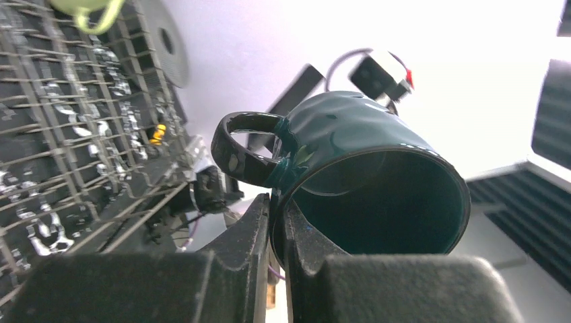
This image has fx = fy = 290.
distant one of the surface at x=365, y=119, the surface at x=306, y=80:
surface at x=306, y=80
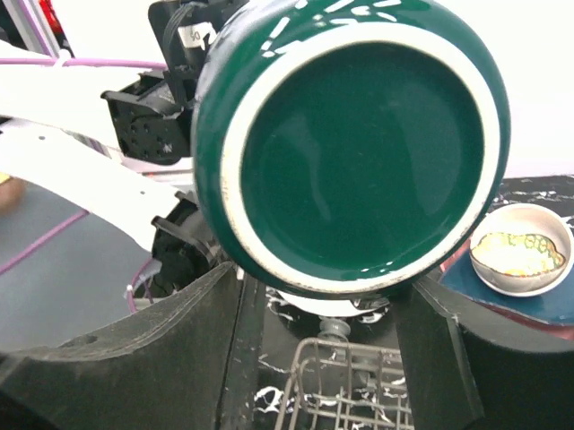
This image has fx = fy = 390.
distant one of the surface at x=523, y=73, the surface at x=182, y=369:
surface at x=523, y=73
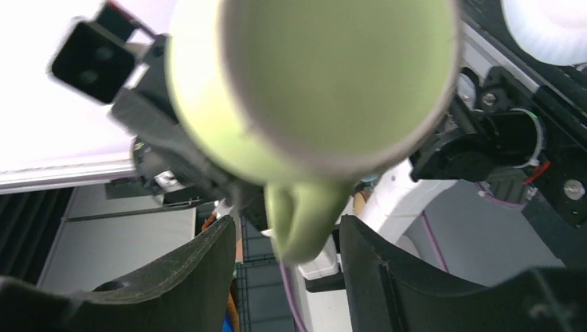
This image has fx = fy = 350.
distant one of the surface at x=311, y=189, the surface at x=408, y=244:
surface at x=408, y=244
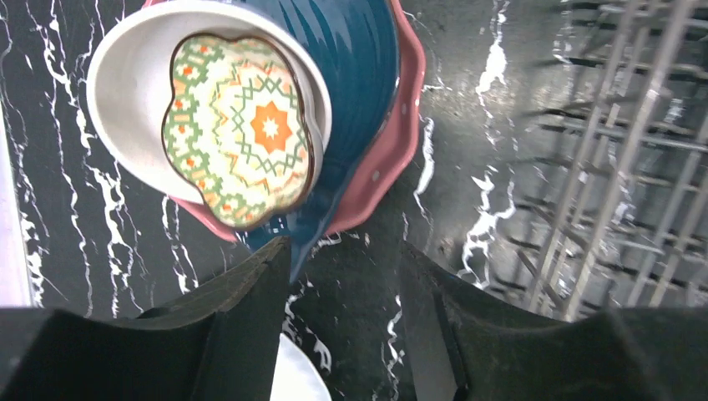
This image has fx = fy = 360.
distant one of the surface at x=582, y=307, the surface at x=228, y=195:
surface at x=582, y=307
